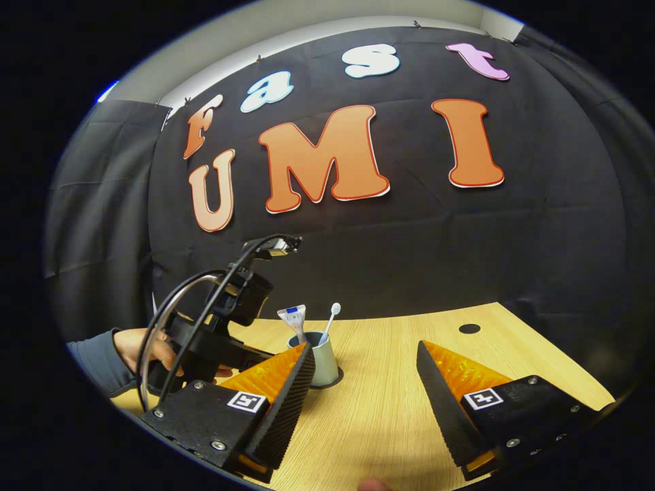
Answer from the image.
Pixel (485, 339) and pixel (311, 121) differ in depth, and the closer of them is pixel (485, 339).
Of pixel (280, 179) and pixel (439, 189), the one with the larger depth is pixel (280, 179).
The vector from pixel (415, 305) to pixel (439, 189) has a length of 36 centimeters.
The straight-line distance between pixel (485, 339) and pixel (437, 270) is 24 centimeters.
The z-distance from the camera to pixel (460, 306) is 51 centimeters.
In this image, the depth of pixel (415, 305) is roughly 55 centimeters.
The Euclidean distance from pixel (460, 306) to pixel (311, 121) measures 74 centimeters.
The distance from the camera to pixel (437, 270) comes out to 51 centimeters.
